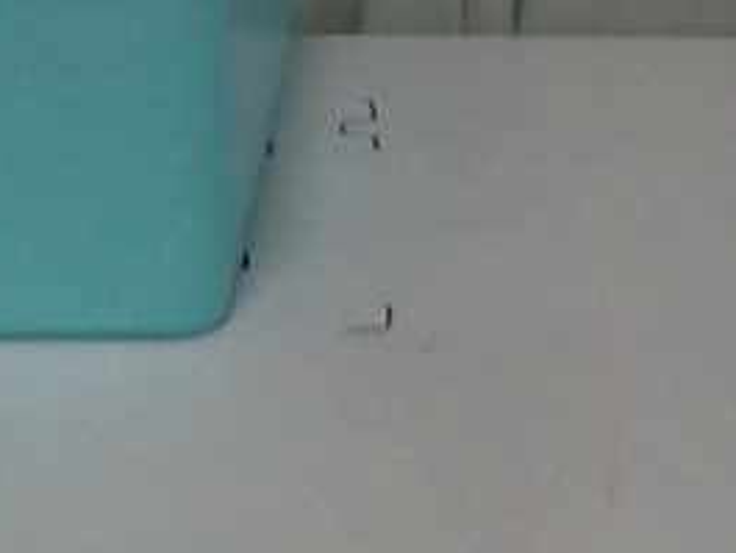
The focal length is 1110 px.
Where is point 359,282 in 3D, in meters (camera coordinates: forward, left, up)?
(0.379, 0.003, -0.003)

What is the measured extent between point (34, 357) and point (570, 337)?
0.165m

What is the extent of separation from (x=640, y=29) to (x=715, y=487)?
383 millimetres

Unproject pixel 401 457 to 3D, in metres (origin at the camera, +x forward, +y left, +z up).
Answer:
(0.291, -0.009, -0.048)

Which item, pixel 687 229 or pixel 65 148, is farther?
pixel 687 229

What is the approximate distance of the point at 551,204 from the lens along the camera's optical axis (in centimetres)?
44.4

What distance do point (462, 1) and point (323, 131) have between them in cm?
15.0

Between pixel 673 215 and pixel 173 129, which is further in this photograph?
pixel 673 215

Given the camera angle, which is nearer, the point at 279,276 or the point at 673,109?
the point at 279,276

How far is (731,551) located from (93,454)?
0.538 ft

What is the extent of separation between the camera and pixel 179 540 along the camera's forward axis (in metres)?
0.260

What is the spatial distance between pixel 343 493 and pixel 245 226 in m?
0.135

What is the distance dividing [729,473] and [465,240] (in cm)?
15.4

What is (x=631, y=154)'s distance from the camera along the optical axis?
0.479m

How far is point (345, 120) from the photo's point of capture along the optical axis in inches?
20.18

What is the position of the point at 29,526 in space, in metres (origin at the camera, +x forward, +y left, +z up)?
(0.264, 0.082, -0.061)

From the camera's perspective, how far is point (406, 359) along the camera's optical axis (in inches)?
13.18

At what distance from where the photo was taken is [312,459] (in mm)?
289

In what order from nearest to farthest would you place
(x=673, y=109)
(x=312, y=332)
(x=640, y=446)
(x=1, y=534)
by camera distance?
(x=1, y=534), (x=640, y=446), (x=312, y=332), (x=673, y=109)

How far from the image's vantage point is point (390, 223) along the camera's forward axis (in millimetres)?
426

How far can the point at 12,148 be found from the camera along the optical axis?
0.305 m

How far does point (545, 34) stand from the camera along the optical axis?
62.0 centimetres

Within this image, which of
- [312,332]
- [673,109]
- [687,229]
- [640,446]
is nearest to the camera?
[640,446]
